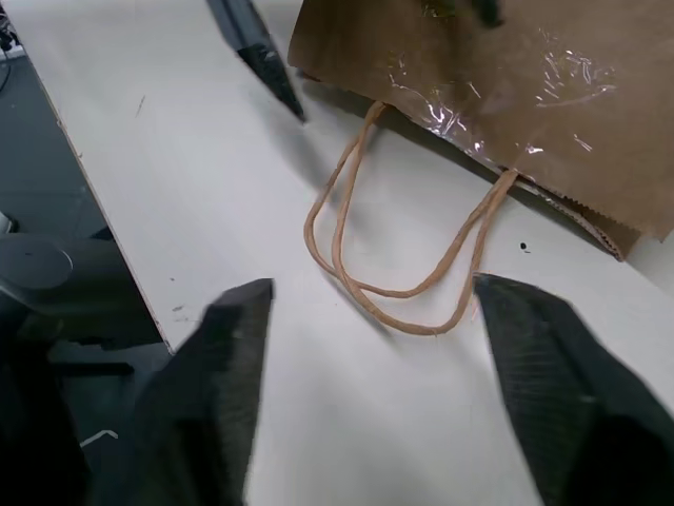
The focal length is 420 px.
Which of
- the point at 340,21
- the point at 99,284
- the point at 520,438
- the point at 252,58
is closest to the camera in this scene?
the point at 520,438

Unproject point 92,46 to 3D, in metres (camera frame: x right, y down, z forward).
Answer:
(-0.147, -0.128, 0.253)

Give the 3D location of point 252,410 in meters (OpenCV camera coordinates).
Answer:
(-0.016, 0.031, 0.083)

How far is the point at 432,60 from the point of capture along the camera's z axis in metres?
0.189

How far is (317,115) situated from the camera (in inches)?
8.46

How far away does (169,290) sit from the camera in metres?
0.181

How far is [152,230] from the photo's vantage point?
19.5 cm

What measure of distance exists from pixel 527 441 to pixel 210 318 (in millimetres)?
63

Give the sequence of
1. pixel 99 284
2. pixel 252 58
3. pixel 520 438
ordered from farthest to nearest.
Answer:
pixel 99 284 → pixel 252 58 → pixel 520 438

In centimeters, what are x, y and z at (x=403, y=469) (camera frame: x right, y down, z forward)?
(2.4, 7.3, 13.9)

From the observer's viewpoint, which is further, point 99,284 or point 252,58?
point 99,284

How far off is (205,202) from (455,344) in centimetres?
12.9

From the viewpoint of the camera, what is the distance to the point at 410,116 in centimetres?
19.5

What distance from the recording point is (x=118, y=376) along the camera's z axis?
0.920m

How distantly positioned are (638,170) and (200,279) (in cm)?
18.4

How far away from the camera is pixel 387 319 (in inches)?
6.09

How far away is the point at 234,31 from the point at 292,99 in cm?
3.2

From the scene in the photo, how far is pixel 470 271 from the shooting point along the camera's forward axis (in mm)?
173

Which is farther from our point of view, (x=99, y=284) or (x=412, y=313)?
(x=99, y=284)

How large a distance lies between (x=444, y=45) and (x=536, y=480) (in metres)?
0.176

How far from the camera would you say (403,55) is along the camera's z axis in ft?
0.634

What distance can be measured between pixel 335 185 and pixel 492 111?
77mm
